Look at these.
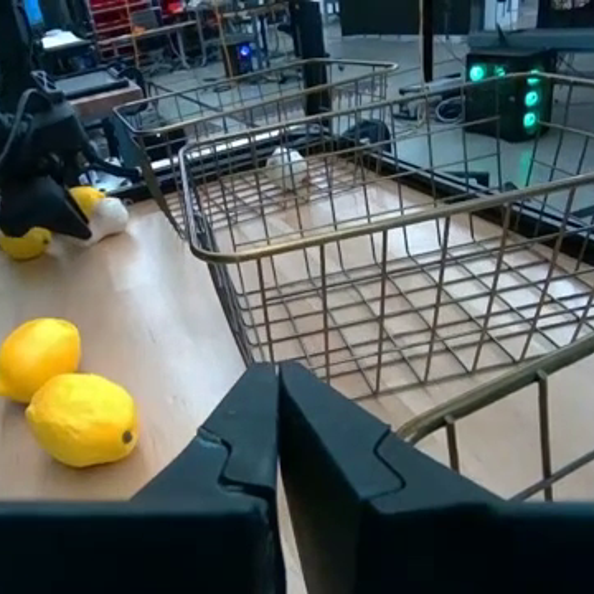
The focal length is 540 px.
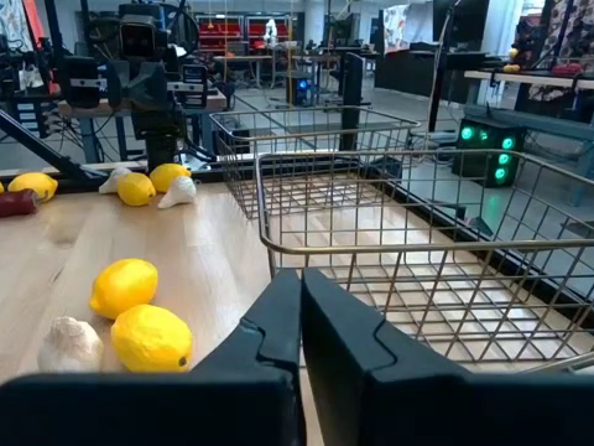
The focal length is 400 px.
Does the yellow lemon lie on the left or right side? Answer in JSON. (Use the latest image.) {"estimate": "left"}
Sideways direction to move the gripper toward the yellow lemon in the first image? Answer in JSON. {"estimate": "left"}
